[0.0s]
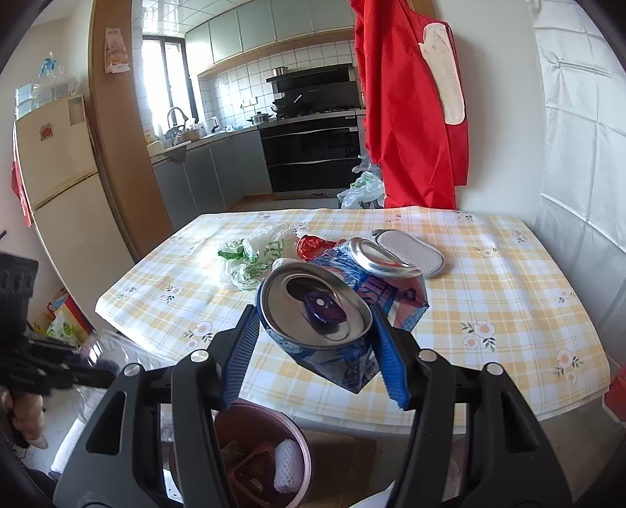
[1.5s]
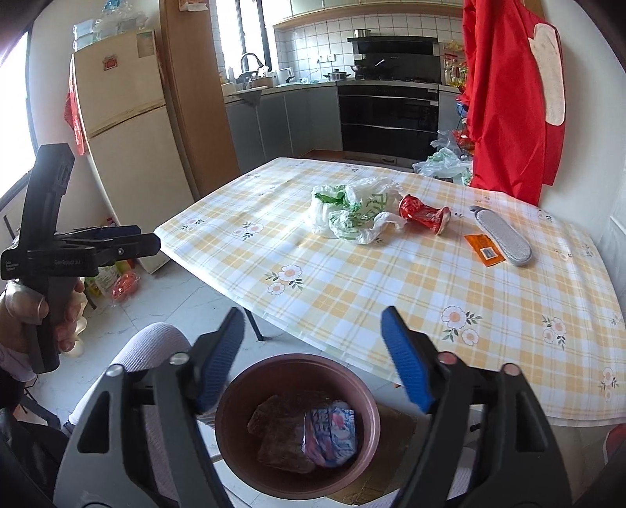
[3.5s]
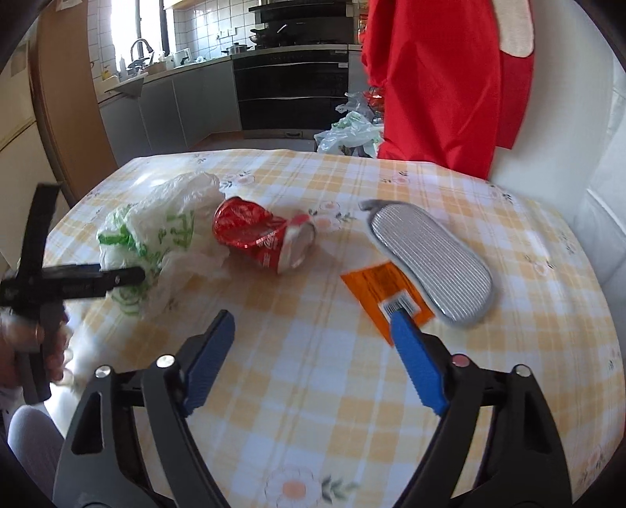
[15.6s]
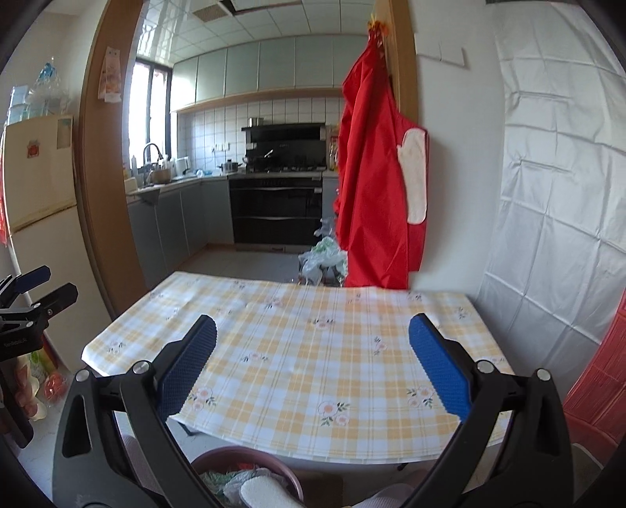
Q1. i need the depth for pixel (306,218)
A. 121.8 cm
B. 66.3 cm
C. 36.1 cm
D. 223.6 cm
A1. D. 223.6 cm

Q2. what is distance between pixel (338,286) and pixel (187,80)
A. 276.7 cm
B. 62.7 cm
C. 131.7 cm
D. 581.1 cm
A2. A. 276.7 cm

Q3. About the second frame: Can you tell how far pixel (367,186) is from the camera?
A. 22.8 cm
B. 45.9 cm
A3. B. 45.9 cm

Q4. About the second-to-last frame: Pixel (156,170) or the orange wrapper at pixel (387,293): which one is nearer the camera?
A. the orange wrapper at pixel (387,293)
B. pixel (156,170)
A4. A. the orange wrapper at pixel (387,293)

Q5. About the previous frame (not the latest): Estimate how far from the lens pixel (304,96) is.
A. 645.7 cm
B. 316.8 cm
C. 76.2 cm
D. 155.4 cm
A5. D. 155.4 cm

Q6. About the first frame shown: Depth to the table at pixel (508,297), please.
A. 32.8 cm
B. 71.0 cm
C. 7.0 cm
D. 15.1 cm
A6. A. 32.8 cm

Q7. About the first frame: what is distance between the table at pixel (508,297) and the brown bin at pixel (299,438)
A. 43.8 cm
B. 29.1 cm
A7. A. 43.8 cm

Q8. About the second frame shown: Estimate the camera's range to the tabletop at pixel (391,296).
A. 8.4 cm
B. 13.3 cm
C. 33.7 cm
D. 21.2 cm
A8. C. 33.7 cm

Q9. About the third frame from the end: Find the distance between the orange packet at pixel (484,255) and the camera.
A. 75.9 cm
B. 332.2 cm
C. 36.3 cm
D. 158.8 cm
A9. C. 36.3 cm

